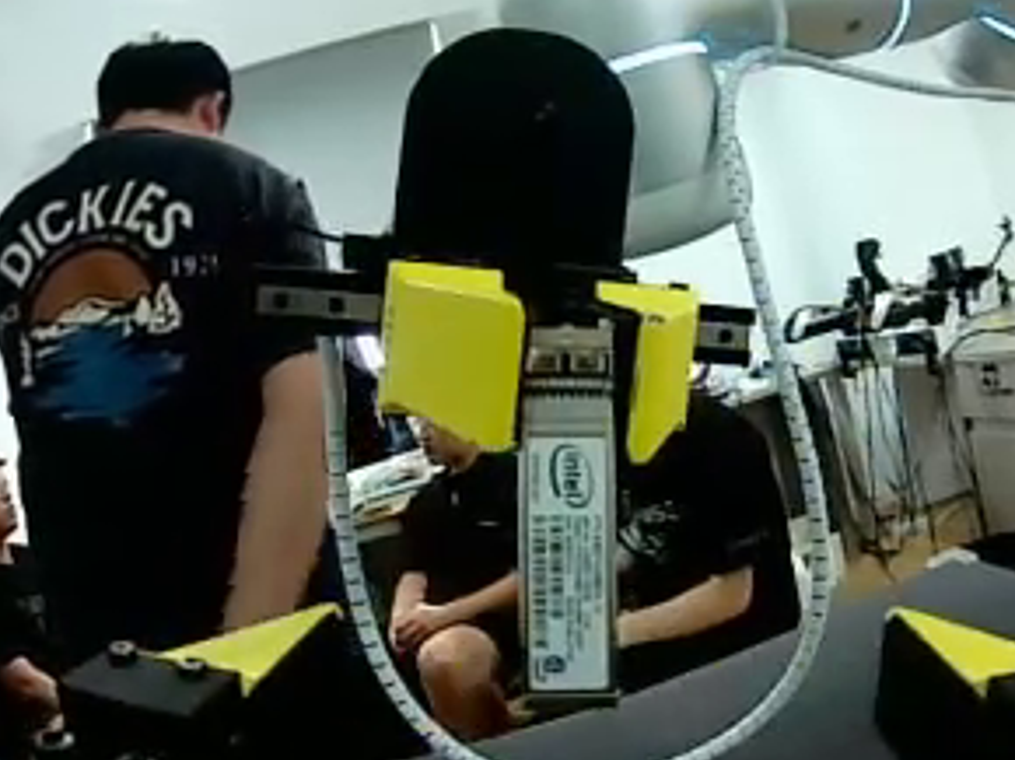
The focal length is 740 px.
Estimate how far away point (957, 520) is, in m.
2.36
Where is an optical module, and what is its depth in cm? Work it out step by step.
Position in the image: (568, 516)
Opposite edges: (519, 500), (617, 500)
Apparent size = 617 - 519 = 98 px
Real size ≈ 1.4 cm
Depth = focal length * real size / apparent size = 740 * 1.4 / 98 = 10.6 cm
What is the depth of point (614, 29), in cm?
35.2
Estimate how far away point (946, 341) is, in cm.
204.3
